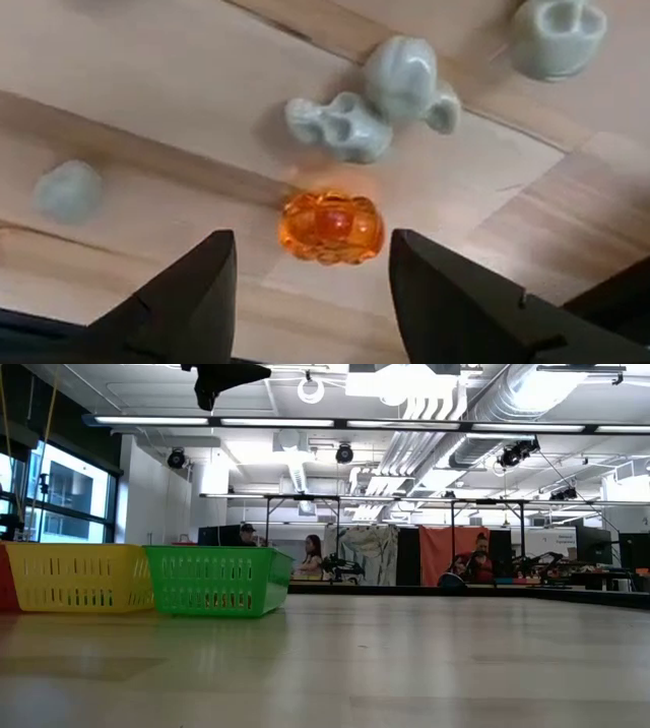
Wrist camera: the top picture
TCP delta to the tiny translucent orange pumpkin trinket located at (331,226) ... Right: 0.1 inches, up: 0.2 inches, forward: 0.0 inches.
